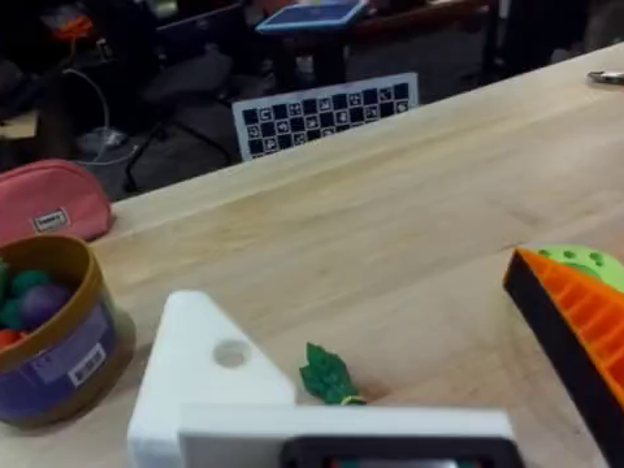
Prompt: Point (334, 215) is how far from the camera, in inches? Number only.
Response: 21.0

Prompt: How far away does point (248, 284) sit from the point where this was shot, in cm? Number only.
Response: 46.3

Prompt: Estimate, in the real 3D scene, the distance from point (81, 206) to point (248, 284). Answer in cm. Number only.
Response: 24.5

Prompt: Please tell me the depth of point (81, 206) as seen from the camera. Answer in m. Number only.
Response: 0.552

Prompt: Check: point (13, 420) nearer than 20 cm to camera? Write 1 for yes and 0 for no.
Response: 0

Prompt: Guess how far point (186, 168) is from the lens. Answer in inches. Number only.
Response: 103.5

